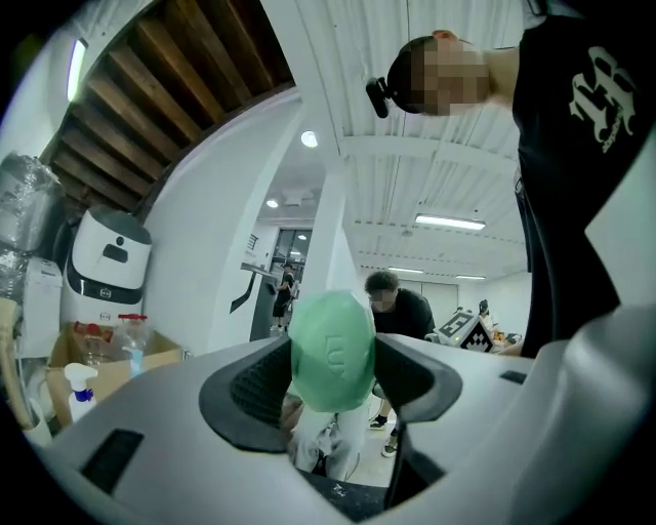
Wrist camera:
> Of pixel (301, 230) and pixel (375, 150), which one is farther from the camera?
Pixel (301, 230)
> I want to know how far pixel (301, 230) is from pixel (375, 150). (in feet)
19.4 feet
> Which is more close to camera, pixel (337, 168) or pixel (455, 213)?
Pixel (337, 168)
